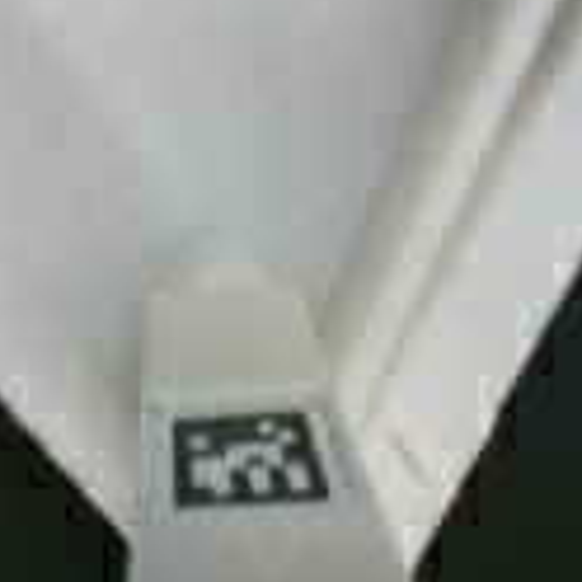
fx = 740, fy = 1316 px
Report the depth value at the point at (476,316). Report lengths in millimetres. No need to be exact. Number only.
Answer: 159
Are the camera and the point at (490,443) more than 400 mm apart? Write 1 for yes and 0 for no.
Answer: 0
How far does the camera sit from the point at (110,49)? Report lengths in millimetres. No need to be exact. Number only.
Answer: 167
How far does the point at (35,119) lie from the point of view of this shot? Report lengths in millimetres. No need to be exact. Number only.
Answer: 167
